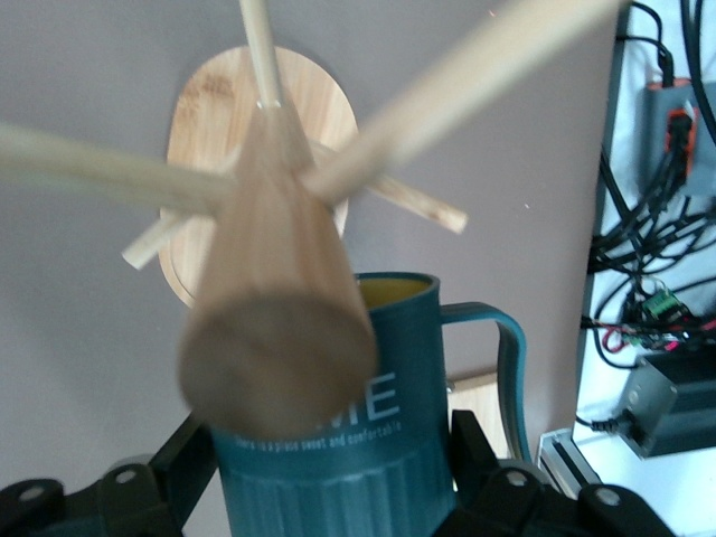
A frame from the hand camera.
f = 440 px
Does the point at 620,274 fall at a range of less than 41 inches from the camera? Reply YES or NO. YES
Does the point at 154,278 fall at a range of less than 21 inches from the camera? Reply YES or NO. YES
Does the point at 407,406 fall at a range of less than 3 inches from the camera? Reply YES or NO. NO
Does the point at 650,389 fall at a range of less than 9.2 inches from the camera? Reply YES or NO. NO
